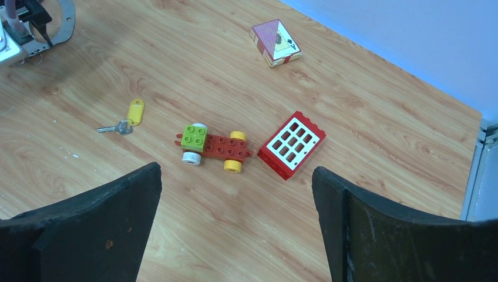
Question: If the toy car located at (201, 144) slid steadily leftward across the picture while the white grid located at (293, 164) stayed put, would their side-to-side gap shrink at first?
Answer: no

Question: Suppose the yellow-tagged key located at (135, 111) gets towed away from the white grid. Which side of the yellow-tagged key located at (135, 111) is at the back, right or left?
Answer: right

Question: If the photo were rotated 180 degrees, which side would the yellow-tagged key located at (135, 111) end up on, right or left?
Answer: right

